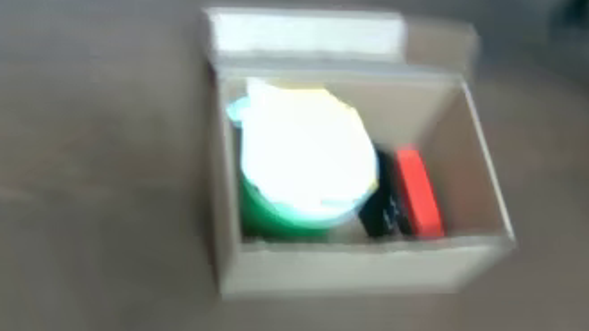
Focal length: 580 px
Q: By how much does the camera's distance to pixel (543, 106) exceed its distance to pixel (196, 251)? Answer in centimeters. Round it.
A: 16
Q: By how much does the camera's distance to pixel (33, 27) exceed its distance to pixel (321, 201)? Answer in centimeters. Round it.
A: 16
Q: By how much does the camera's distance to pixel (530, 154) exceed its distance to pixel (138, 161)? Answer in centimeters. Round it.
A: 9
Q: Please tell me the depth of pixel (140, 188) as seen from the camera. Answer in centimeters. Round it.
A: 47
